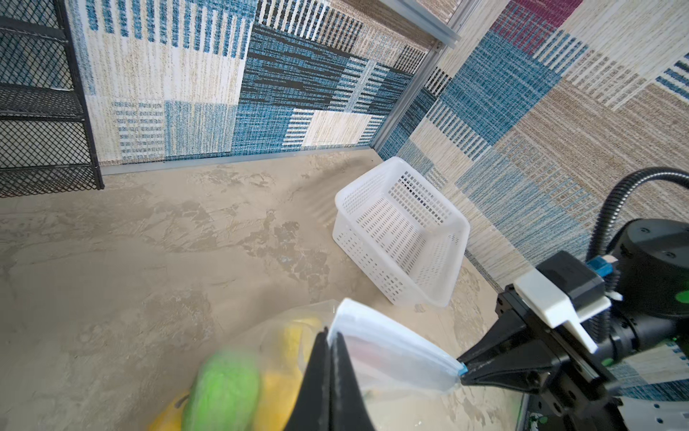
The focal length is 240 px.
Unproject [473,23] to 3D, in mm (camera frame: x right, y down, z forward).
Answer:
(387, -468, 652)

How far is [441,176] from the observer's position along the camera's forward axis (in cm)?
79.7

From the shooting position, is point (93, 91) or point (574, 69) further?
point (574, 69)

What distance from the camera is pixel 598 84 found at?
20.31 inches

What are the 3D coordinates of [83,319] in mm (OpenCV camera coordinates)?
(-285, 121, 278)

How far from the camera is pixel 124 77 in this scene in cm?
35.5

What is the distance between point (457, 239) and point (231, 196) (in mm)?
524

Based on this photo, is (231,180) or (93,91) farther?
(231,180)

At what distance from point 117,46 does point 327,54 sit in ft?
1.201

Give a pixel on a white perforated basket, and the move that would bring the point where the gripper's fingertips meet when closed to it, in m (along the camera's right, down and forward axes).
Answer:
[403,231], offset (0.197, 0.007, 0.564)

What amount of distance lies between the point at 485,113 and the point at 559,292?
63.9 cm

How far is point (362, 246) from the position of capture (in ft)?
1.505

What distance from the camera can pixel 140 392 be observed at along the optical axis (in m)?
0.264

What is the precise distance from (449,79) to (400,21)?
244 mm

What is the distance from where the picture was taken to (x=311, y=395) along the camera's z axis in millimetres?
67

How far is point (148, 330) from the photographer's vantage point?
0.299 meters

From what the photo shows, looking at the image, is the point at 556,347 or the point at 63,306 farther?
the point at 63,306

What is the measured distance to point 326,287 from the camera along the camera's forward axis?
1.476 feet
